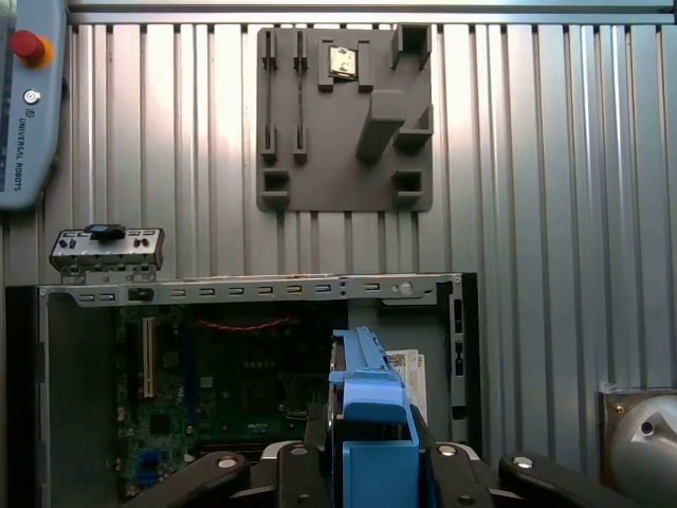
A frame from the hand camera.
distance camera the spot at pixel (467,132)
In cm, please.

50.8

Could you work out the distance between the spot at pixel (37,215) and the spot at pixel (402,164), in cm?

43.2

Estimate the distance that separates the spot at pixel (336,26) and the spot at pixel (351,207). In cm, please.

22.3

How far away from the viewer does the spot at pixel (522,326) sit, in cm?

50.2

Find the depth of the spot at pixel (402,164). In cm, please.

49.7

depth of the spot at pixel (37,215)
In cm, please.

48.3

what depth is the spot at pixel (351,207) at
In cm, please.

49.3

